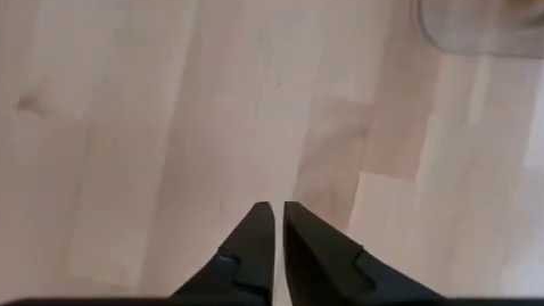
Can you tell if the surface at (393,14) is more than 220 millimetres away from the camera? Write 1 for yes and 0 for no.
1

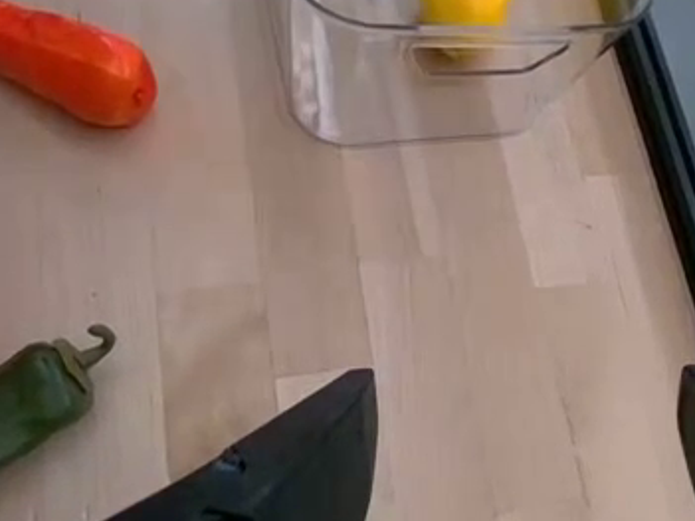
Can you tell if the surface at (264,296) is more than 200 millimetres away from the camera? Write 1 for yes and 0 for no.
1

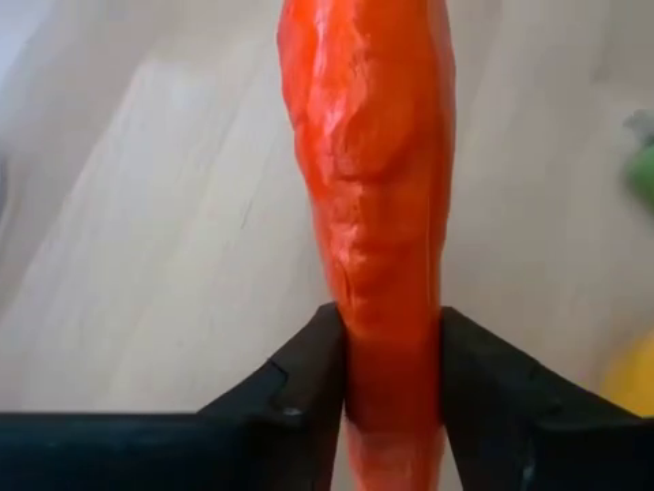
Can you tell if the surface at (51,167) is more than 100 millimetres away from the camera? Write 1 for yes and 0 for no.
1

